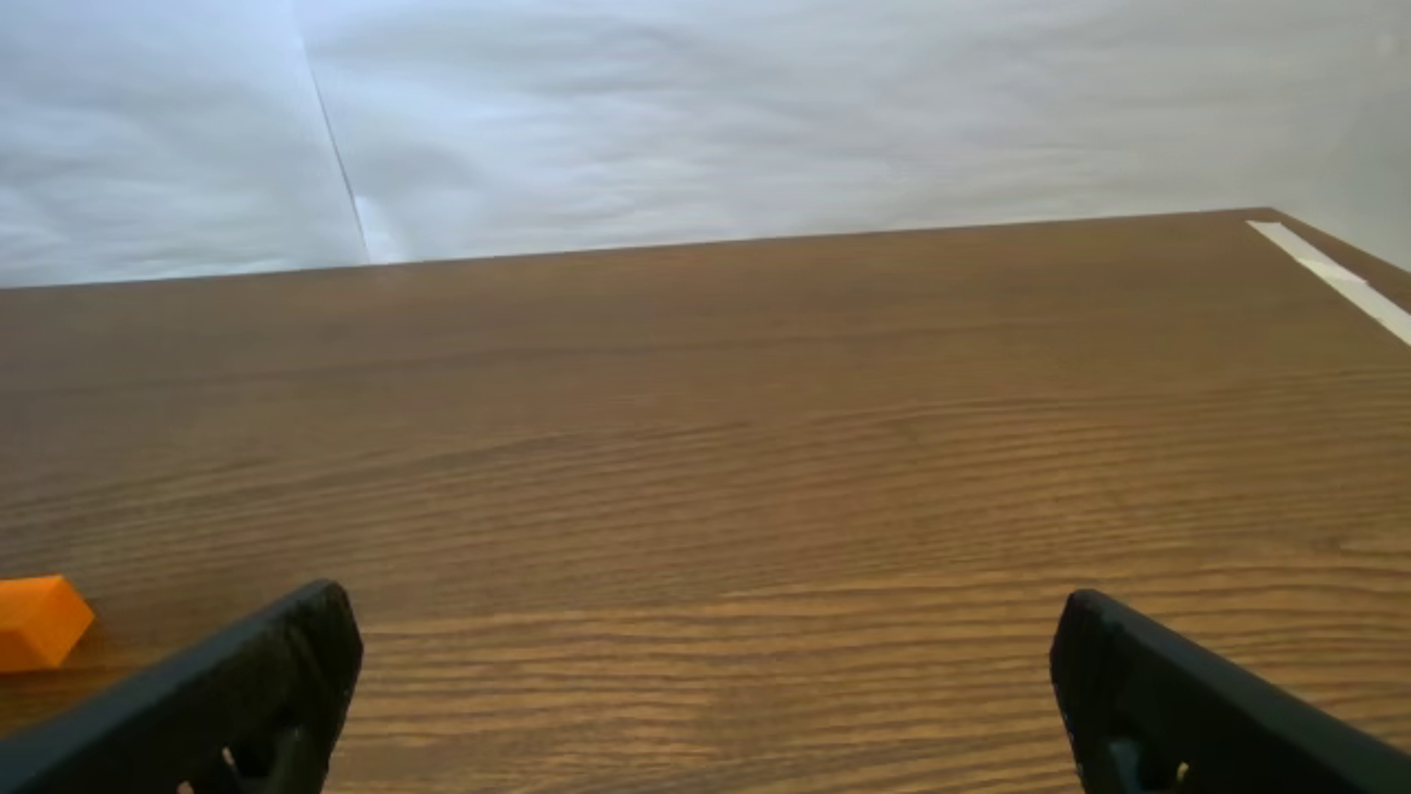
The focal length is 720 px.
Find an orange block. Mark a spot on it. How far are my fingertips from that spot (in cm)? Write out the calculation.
Where the fingertips would meet: pixel (704, 626), depth ≈ 9.9 cm
Orange block: pixel (34, 623), depth ≈ 28.2 cm
Forward = object depth - fingertip depth = 28.2 - 9.9 = 18.3 cm
Right of the fingertips ≈ -26.3 cm
Down from the fingertips ≈ 5.5 cm
Total distance = √(forward² + right² + down²) = √(18.3² + (-26.3)² + 5.5²) = 32.5 cm
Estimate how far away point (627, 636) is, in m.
0.293
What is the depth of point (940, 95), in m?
0.568
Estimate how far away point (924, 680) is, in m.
0.271
